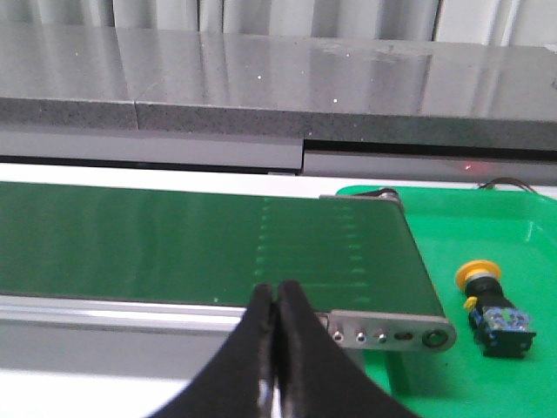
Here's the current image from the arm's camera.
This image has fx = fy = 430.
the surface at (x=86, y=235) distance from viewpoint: 340 millimeters
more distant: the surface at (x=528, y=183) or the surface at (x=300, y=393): The surface at (x=528, y=183)
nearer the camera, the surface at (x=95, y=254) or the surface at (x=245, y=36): The surface at (x=95, y=254)
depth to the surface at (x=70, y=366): 312 millimeters
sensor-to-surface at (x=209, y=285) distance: 296 millimeters
